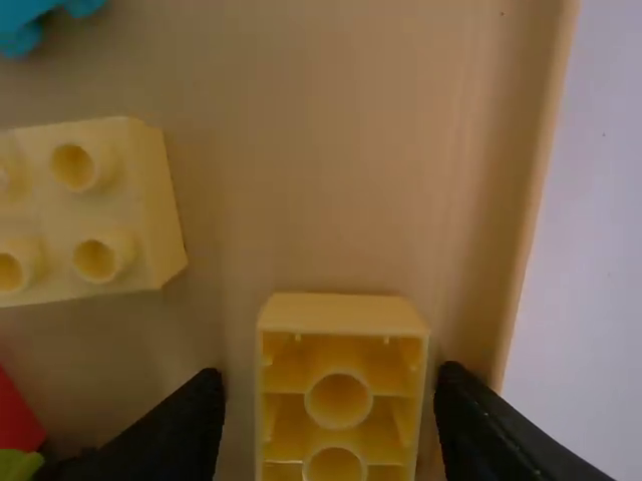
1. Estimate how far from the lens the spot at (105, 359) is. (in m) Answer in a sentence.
That's 0.095 meters.
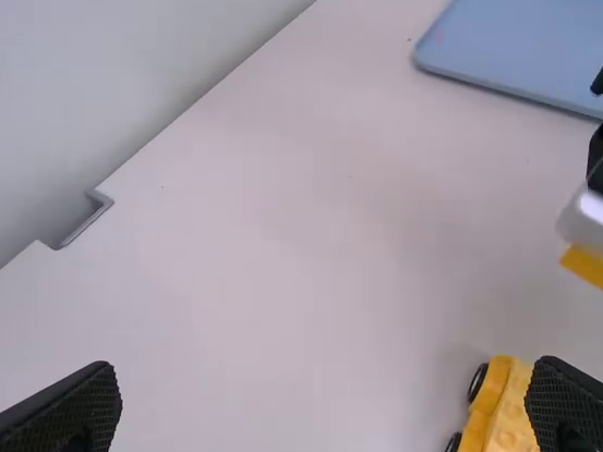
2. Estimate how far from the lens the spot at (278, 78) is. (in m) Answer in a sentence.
That's 0.502 meters.
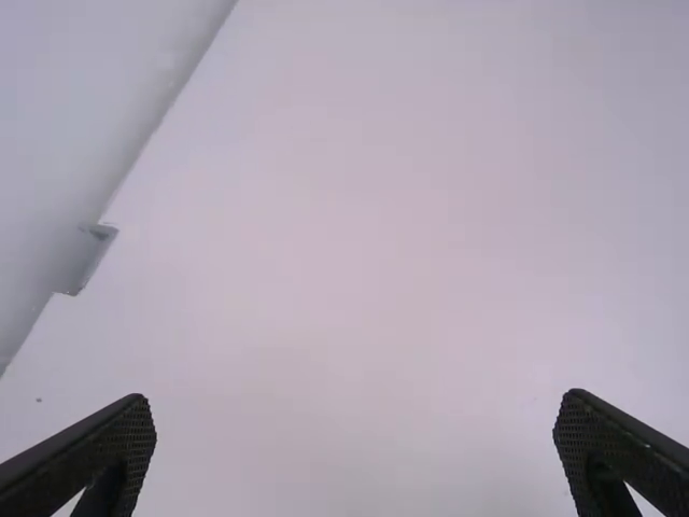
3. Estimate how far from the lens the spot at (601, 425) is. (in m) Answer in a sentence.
That's 0.078 meters.
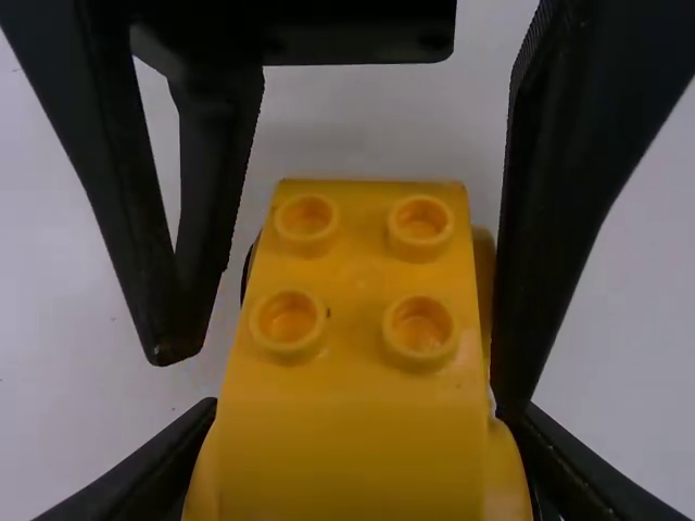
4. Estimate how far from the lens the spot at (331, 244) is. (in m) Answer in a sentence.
That's 0.063 meters.
